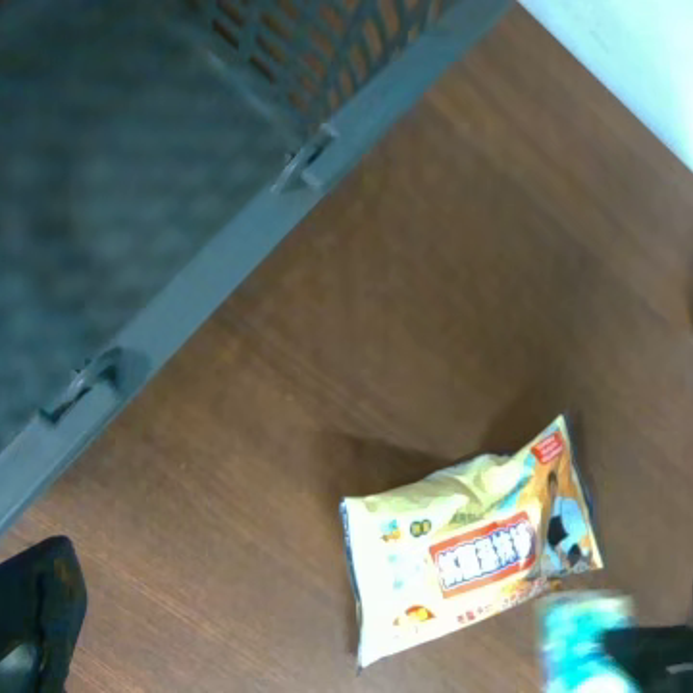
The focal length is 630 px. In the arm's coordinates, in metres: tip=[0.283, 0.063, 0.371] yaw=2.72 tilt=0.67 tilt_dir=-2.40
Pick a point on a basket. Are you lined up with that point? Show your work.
Basket: at (56, 160)
Spot straight below the gripper: (235, 471)
Offset right in the image ≈ -0.132 m
Offset up in the image ≈ 0.211 m
Image right, in the arm's axes = (cos(yaw), sin(yaw)) = (cos(2.72), sin(2.72)) = (-0.912, 0.409)
Image up, in the arm's axes = (-sin(yaw), cos(yaw)) = (-0.409, -0.912)
Move = offset right · image right + offset up · image up = -0.132 · (-0.912, 0.409) + 0.211 · (-0.409, -0.912) = (0.034, -0.246) m
New position = tip + move = (0.283, 0.063) + (0.034, -0.246) = (0.317, -0.183) m
Distance to move = √(0.034² + (-0.246)²) = 0.248 m
Lined up (within 0.02 m)? 0.248 ≥ 0.02, so no
